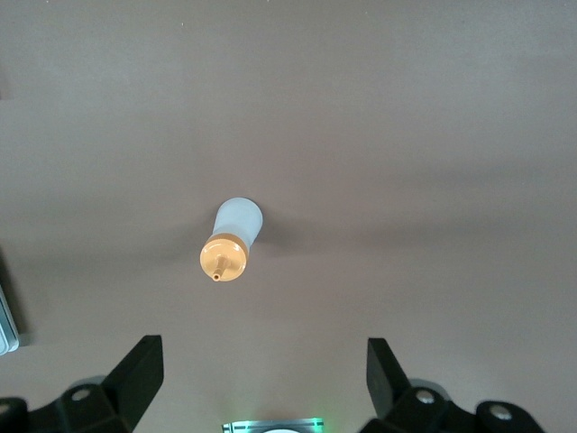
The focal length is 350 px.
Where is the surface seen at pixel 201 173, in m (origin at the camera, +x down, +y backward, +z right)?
(-0.067, -0.524, -0.134)

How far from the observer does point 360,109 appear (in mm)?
499

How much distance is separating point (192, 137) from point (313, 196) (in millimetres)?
199

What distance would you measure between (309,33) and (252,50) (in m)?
0.080

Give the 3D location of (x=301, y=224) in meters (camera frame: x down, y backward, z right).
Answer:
(0.010, -0.550, 0.017)

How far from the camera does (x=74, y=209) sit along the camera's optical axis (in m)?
0.540

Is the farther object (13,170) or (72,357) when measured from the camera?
(72,357)

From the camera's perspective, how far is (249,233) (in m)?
0.449

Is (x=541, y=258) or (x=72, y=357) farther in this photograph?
(x=72, y=357)

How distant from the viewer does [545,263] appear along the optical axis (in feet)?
1.890

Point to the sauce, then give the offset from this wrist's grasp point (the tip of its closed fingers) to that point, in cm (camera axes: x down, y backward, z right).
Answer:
(231, 242), offset (-3.3, -22.5, -5.5)

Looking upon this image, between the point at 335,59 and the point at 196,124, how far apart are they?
0.216 metres

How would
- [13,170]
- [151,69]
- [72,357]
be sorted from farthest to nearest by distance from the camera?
[72,357] → [13,170] → [151,69]

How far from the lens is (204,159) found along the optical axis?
517mm

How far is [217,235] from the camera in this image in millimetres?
404

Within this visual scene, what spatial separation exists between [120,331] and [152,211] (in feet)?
0.768

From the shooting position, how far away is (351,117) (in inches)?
19.77

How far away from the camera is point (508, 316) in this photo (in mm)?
606
